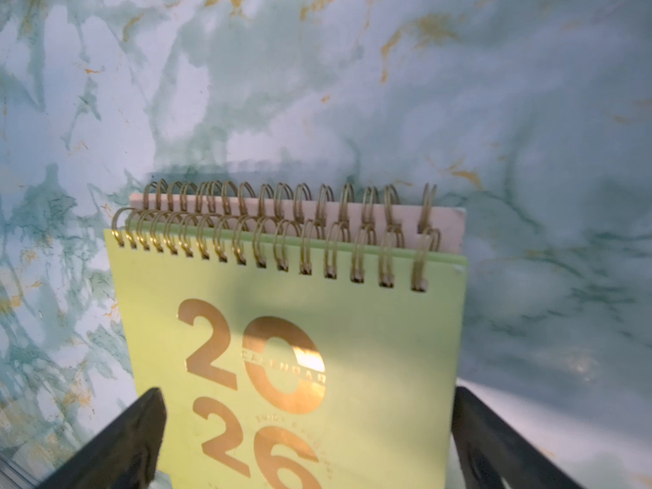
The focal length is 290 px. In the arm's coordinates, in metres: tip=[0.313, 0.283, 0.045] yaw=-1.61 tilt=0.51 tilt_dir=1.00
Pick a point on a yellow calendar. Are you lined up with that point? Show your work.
Yellow calendar: at (292, 324)
Going straight down, the gripper lands at: (312, 385)
Gap right in the picture: about -0.007 m
Gap up in the picture: about 0.022 m
Picture right, in the arm's axes = (cos(yaw), sin(yaw)) = (cos(-1.61), sin(-1.61)) = (-0.039, -0.999)
Picture up, in the arm's axes = (-sin(yaw), cos(yaw)) = (0.999, -0.039)
Move = gap right * picture right + gap up * picture up = -0.007 * (-0.039, -0.999) + 0.022 * (0.999, -0.039) = (0.022, 0.006) m
New position = tip + move = (0.313, 0.283) + (0.022, 0.006) = (0.335, 0.289) m
Distance to move = sqrt(0.022^2 + 0.006^2) = 0.023 m
Lined up (within 0.02 m)? 0.023 >= 0.02, so no
